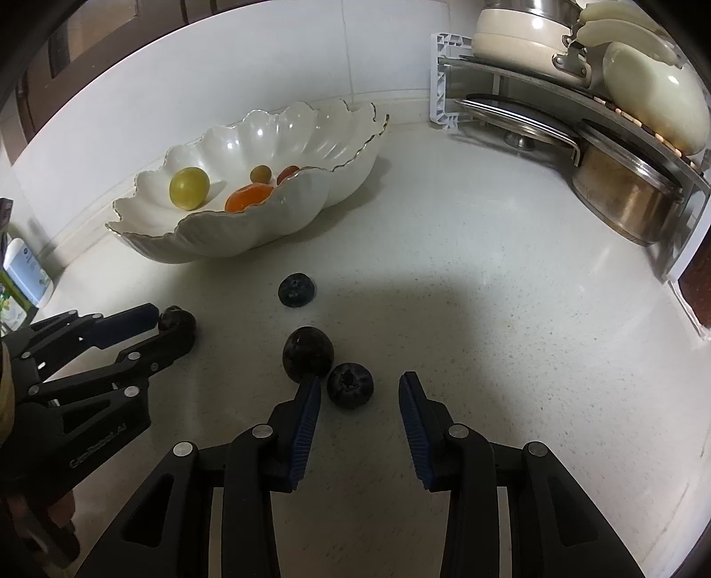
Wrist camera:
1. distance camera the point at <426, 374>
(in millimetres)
Approximately 136 mm.
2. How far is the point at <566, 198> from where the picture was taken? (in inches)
9.3 in.
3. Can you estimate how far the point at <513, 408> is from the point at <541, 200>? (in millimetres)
I get 231 mm.
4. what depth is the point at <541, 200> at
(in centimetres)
Roughly 23.1 cm from the viewpoint.
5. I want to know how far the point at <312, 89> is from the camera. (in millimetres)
That's 305 mm.
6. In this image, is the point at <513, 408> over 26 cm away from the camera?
nope
